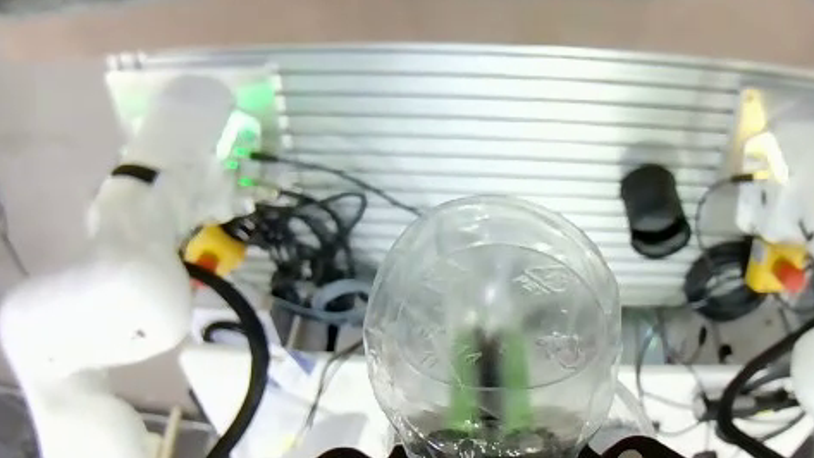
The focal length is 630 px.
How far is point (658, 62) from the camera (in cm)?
72.4
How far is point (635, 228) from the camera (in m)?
0.81
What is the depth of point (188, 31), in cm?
55.5
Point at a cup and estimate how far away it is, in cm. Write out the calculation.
Position in the image: (496, 321)
Edges: (376, 394), (613, 394)
Size in the image = 613 - 376 = 237 px
Real size ≈ 4.1 cm
Depth = focal length × real size / size in the image = 630 × 4.1 / 237 = 10.9 cm
